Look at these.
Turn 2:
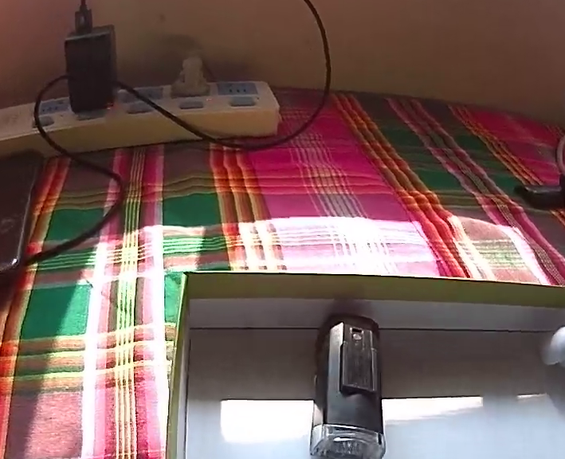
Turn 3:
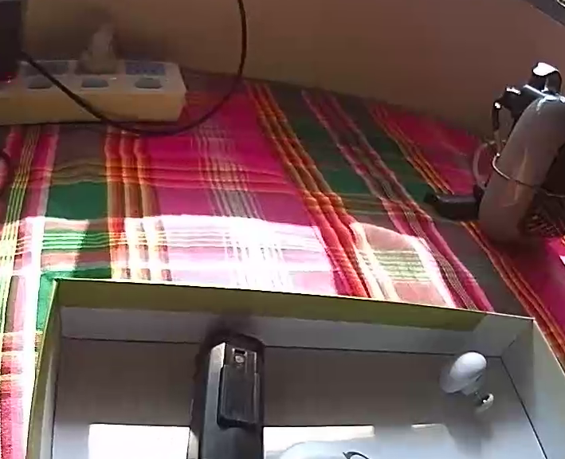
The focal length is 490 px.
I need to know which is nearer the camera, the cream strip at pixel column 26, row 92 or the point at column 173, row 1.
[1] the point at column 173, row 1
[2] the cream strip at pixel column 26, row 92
[2] the cream strip at pixel column 26, row 92
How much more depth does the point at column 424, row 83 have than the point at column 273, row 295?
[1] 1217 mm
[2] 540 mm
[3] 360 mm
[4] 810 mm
[3] 360 mm
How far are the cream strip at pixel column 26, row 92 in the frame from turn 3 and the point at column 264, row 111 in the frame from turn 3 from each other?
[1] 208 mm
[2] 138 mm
[1] 208 mm
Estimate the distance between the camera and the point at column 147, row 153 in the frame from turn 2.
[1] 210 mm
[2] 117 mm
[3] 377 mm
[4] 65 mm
[3] 377 mm
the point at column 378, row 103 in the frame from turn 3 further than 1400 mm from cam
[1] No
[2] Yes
[1] No
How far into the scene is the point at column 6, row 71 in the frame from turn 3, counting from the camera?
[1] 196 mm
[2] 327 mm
[2] 327 mm
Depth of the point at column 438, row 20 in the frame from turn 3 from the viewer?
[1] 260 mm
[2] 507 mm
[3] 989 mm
[2] 507 mm
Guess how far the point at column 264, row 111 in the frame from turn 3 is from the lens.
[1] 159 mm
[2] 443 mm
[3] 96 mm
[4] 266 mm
[2] 443 mm
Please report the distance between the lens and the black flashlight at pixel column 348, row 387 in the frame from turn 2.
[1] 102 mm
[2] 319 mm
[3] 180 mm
[3] 180 mm
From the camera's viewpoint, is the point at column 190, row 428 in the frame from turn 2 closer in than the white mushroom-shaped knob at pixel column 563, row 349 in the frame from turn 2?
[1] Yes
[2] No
[1] Yes
